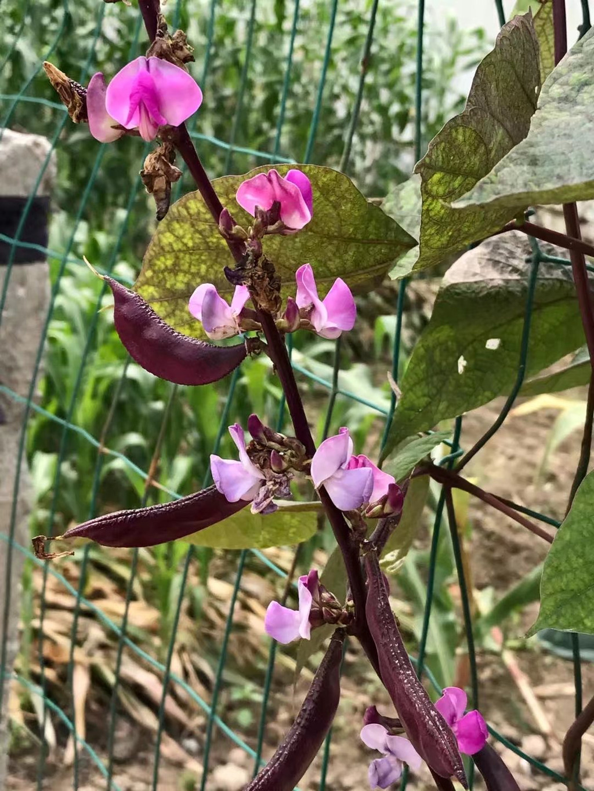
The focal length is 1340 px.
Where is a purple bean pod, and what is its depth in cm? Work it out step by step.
Pixel: (408, 682)
Edge pixels: (365, 556), (465, 786)
Size in pixels = sqrt((465 - 365)**2 + (786 - 556)**2) = 251 px
Real size ~ 5.6 cm
Distance from the camera = focal length * real size / size in pixels = 1340 * 5.6 / 251 = 29.9 cm
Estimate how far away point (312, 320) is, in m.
0.325
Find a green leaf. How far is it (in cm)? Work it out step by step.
Pixel: (318, 245)
Edge pixels: (142, 269), (396, 223)
Size in pixels = sqrt((396 - 142)**2 + (269 - 223)**2) = 258 px
Real size ~ 7.4 cm
Distance from the camera = focal length * real size / size in pixels = 1340 * 7.4 / 258 = 38.4 cm
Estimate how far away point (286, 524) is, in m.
0.438
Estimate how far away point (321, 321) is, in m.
0.324
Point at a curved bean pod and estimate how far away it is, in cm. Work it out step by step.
Pixel: (158, 520)
Edge pixels: (53, 539), (248, 503)
Size in pixels = sqrt((248 - 53)**2 + (539 - 503)**2) = 198 px
Real size ~ 4.8 cm
Distance from the camera = focal length * real size / size in pixels = 1340 * 4.8 / 198 = 32.5 cm
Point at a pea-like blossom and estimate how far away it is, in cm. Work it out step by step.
Pixel: (141, 99)
Edge pixels: (88, 112), (198, 86)
Size in pixels = sqrt((198 - 88)**2 + (112 - 86)**2) = 113 px
Real size ~ 2.6 cm
Distance from the camera = focal length * real size / size in pixels = 1340 * 2.6 / 113 = 30.8 cm
